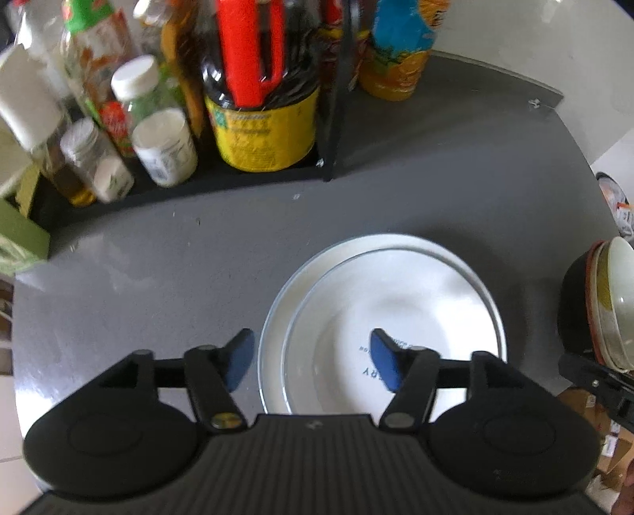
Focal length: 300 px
The camera is separated from the grey table @ (456,166) by 31.9 cm.
Measured in 3D, the distance from the grey table @ (456,166) to the condiment rack @ (337,88) is 21.1 cm.
The wider plate @ (277,313) appears at a camera distance of 20.2 cm.
The condiment rack @ (337,88) appears at a camera distance of 18.1 cm.
In this image, the depth of the surface at (137,102) is roughly 18.0 cm.
